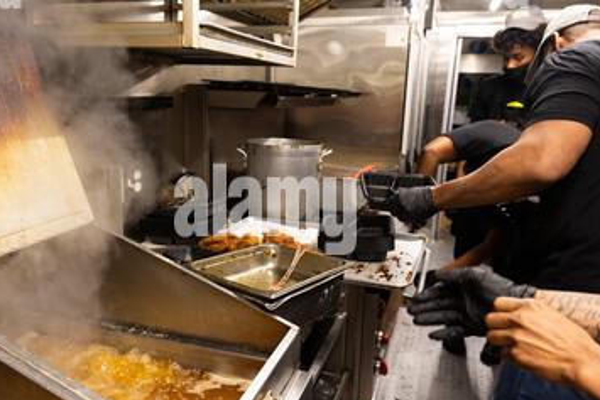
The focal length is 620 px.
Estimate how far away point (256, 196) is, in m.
2.176
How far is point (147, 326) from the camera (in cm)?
139.3
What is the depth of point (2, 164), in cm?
125.0
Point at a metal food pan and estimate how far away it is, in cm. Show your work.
Pixel: (267, 270)
Endpoints: (193, 269), (349, 265)
Span in pixels = √((349 − 193)² + (269 − 265)²) = 156 px
True span ≈ 41.1 cm
Distance from the camera = focal length × true span / span in pixels = 620 × 41.1 / 156 = 163.3 cm
